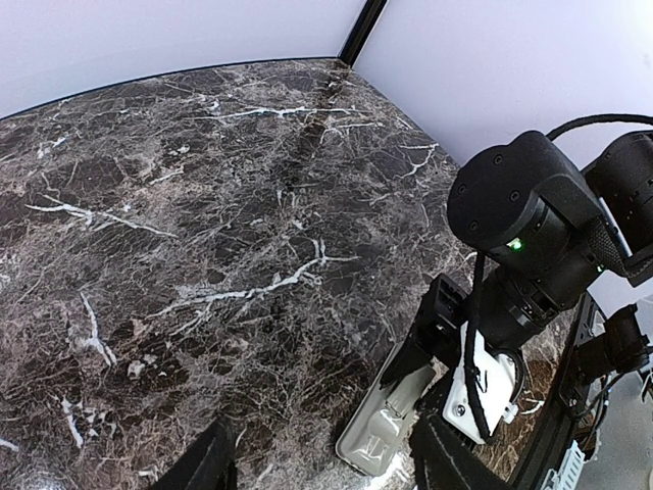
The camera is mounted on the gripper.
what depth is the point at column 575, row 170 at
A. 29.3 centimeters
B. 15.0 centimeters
B
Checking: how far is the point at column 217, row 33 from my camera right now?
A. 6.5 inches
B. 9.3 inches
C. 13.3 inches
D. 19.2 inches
D
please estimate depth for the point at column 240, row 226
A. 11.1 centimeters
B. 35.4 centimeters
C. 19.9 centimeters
B
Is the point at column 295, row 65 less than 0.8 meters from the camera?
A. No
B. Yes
B
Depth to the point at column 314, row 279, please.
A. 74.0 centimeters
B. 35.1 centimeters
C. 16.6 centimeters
B
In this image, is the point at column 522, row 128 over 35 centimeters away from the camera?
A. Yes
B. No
A
